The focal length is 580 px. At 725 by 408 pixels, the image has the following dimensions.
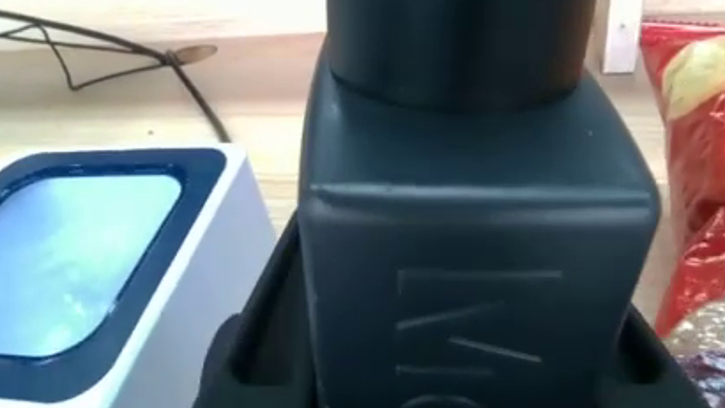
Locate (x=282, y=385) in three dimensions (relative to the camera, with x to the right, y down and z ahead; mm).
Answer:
(-11, 25, 78)

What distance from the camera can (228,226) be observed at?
17.2cm

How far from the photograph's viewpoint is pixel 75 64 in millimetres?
521

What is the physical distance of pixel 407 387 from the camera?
0.069 m

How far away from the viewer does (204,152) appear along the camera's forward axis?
18.7 centimetres

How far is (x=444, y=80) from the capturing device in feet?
0.209

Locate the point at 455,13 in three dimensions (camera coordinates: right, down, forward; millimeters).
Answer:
(9, -19, 60)

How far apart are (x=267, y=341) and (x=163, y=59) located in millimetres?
463

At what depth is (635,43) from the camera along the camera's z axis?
334mm

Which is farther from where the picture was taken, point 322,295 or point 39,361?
point 39,361

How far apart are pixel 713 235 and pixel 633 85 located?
0.210 metres

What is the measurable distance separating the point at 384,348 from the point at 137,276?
103mm

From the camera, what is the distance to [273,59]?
18.12 inches

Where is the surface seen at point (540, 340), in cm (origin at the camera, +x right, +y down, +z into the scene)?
(2.0, 1.6, 6.4)

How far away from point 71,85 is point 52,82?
2.9 centimetres

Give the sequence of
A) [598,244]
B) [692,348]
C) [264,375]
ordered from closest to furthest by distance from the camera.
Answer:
1. [598,244]
2. [264,375]
3. [692,348]

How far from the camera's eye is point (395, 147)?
0.061m

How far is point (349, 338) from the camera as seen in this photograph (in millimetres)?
65

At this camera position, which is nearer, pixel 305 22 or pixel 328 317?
pixel 328 317

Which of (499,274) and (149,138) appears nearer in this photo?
(499,274)

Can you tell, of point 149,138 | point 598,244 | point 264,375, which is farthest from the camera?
point 149,138

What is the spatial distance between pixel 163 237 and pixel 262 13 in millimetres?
382
